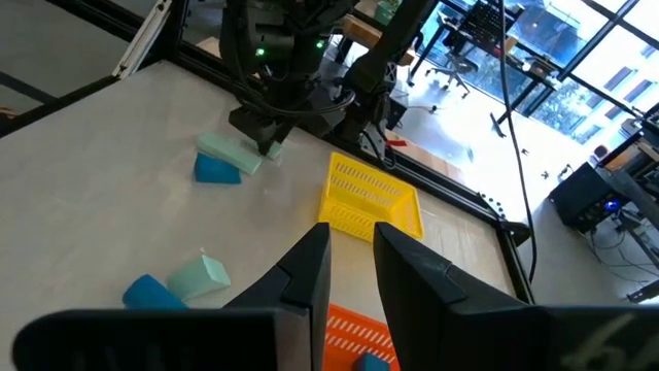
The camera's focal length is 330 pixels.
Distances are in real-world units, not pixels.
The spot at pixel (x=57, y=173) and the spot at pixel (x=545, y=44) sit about 4.6 meters from each other.
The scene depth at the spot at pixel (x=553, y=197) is 3.3 meters.
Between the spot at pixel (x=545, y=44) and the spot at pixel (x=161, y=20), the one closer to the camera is the spot at pixel (x=161, y=20).
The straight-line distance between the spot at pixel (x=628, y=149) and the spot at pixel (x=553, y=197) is 0.9 meters.
